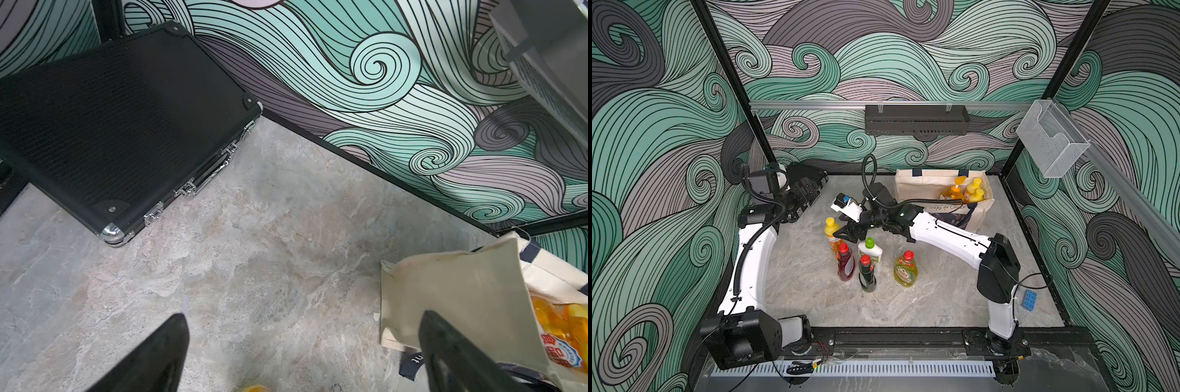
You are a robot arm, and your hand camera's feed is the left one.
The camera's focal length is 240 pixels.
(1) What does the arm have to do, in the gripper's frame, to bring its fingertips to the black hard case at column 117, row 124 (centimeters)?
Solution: Left by 23.5 cm, up by 1.9 cm, forward by 23.7 cm
